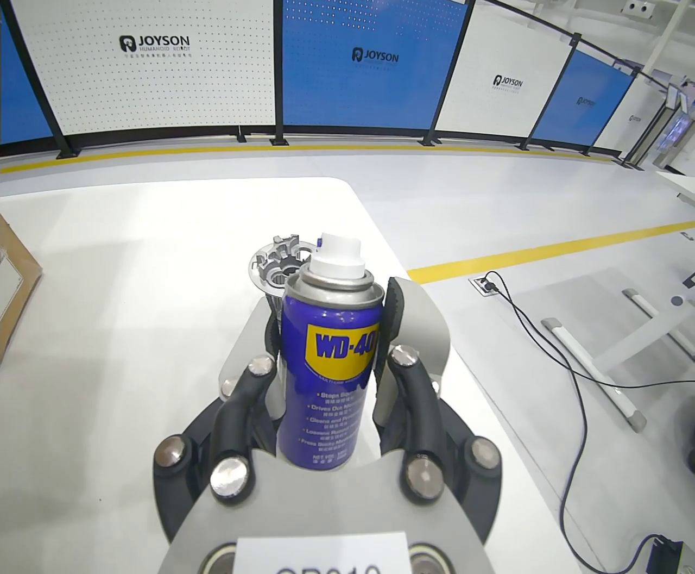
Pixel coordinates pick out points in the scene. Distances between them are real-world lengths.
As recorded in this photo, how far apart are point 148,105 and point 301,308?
2392 mm

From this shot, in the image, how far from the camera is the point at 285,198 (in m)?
0.339

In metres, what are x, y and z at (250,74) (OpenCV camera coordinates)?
(-0.629, -1.499, 1.746)

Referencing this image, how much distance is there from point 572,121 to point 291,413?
4.267m

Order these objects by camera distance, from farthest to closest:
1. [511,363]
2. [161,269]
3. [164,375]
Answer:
[511,363] → [161,269] → [164,375]

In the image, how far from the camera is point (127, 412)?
6.25 inches

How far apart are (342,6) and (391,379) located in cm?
245.1

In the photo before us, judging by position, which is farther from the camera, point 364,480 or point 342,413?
point 342,413

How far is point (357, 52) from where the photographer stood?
1831 mm

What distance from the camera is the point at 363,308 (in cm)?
9.6

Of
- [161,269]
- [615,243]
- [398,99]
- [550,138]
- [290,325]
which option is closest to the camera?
[290,325]

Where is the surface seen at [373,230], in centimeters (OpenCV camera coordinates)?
(3.9, -6.8, 31.3)

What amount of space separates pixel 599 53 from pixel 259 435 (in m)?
4.139

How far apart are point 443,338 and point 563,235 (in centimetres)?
214.0

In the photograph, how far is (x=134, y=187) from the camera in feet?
1.055

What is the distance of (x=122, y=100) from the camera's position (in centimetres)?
159.6

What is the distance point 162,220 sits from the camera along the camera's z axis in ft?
0.931

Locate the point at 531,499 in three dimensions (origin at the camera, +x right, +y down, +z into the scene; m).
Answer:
(0.113, 0.123, 0.146)

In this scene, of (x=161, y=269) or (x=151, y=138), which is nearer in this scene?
(x=161, y=269)

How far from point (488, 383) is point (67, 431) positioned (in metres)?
1.014

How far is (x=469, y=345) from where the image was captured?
98.0 cm

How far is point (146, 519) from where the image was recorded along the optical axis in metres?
0.127

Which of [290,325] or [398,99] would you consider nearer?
[290,325]
